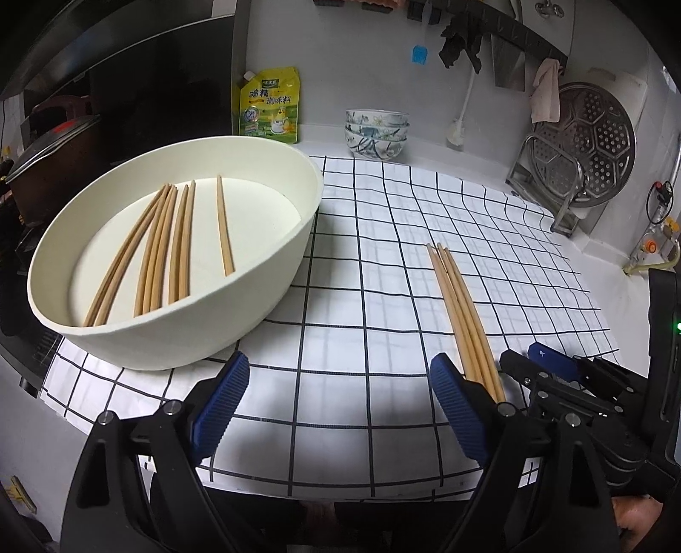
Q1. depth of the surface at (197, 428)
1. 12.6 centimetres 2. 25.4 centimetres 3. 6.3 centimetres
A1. 3.

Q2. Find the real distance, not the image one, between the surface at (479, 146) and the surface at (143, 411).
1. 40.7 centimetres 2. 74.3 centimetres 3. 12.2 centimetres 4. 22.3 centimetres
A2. 2.

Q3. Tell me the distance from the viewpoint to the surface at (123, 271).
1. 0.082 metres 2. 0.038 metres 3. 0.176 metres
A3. 3.

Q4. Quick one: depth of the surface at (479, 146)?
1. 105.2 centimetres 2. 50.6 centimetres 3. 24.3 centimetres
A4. 2.

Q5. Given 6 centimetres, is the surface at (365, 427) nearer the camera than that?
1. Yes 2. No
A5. 2.

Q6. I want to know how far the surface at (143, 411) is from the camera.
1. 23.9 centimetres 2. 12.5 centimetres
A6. 2.

